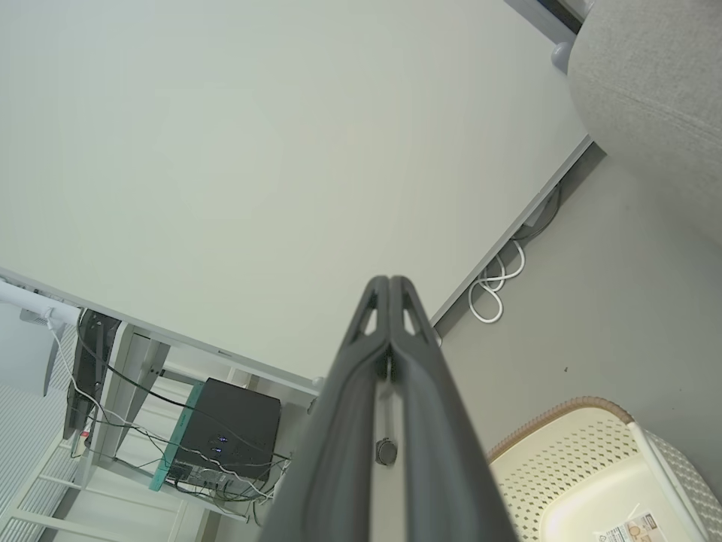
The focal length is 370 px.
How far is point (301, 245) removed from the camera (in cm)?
80.5

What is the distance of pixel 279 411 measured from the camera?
6.987ft

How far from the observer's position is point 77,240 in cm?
80.0

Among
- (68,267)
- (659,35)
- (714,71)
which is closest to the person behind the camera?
(714,71)

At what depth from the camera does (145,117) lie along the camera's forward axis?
0.659 meters

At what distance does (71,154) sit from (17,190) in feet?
0.500

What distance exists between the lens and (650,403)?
45.0 cm

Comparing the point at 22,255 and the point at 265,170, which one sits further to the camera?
the point at 22,255

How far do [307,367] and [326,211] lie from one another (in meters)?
0.469

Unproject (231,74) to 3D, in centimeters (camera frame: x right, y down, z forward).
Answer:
(-21.6, -32.8, 62.0)

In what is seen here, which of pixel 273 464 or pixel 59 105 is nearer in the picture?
pixel 59 105

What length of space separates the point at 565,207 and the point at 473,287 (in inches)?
11.70

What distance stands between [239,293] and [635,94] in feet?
2.670

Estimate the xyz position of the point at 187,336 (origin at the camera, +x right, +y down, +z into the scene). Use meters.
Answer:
(-0.431, 0.161, 0.951)

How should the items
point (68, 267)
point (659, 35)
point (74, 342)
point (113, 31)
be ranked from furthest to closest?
point (74, 342), point (68, 267), point (113, 31), point (659, 35)

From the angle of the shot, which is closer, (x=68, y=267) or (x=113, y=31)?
(x=113, y=31)

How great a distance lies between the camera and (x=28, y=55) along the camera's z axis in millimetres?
602

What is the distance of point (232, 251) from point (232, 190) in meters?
0.140

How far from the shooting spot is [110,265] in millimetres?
834

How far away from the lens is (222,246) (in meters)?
0.807

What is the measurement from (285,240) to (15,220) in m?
0.544

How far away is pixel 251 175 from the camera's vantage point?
71.8 centimetres

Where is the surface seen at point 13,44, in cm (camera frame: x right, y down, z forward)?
(-55.7, -36.2, 59.2)
